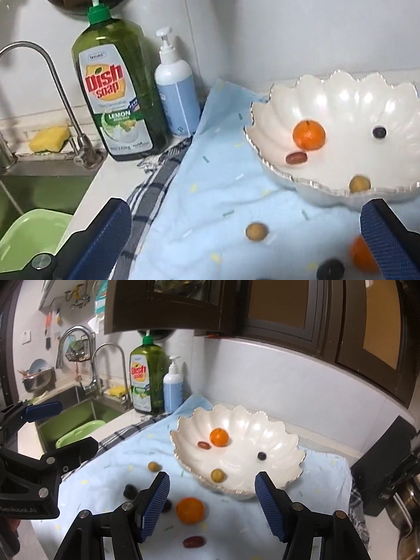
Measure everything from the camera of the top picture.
Would the pump bottle @ (178, 86) make it through a 2.4 cm-wide passage? (Y/N)
Answer: N
